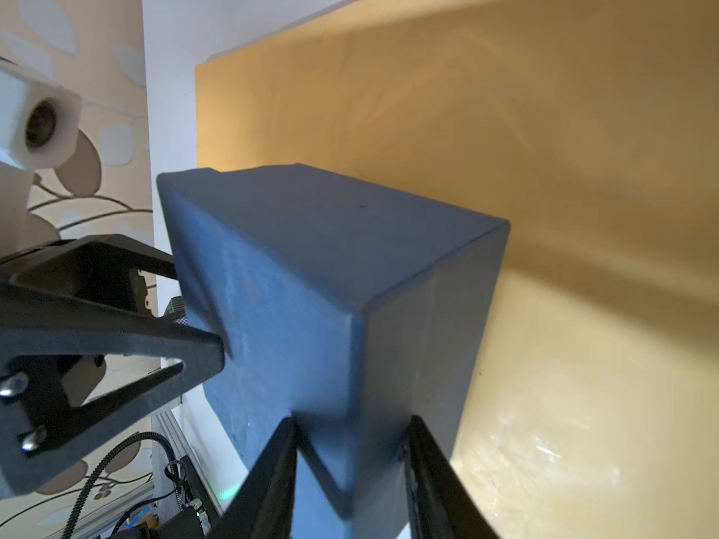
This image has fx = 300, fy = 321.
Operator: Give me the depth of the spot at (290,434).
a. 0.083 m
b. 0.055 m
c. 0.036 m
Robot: a
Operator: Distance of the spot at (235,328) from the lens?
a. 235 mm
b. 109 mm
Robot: b
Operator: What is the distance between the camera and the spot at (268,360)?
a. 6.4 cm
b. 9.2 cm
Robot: b
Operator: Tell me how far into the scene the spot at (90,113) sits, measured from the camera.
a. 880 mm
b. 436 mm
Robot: b
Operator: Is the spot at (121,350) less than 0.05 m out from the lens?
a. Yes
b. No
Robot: b
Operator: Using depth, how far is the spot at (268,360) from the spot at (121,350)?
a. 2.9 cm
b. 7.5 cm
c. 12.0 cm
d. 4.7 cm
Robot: b
